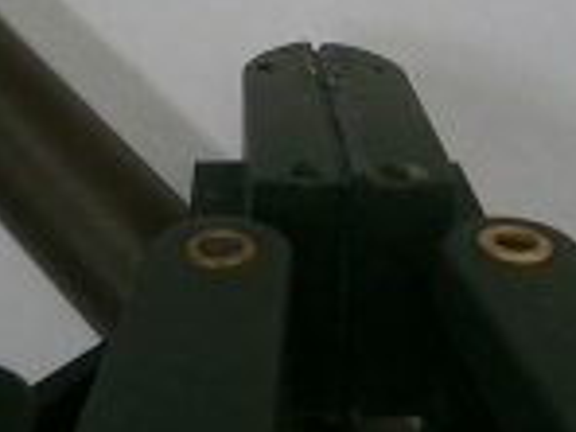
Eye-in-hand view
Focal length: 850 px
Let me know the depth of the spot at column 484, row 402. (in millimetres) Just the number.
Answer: 72
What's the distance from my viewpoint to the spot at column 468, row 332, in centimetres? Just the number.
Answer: 6.9
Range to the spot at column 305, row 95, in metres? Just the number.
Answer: 0.093
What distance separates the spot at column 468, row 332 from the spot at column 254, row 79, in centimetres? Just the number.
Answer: 4.1
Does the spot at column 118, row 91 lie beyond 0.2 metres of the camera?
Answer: no
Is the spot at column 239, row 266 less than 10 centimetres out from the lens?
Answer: yes
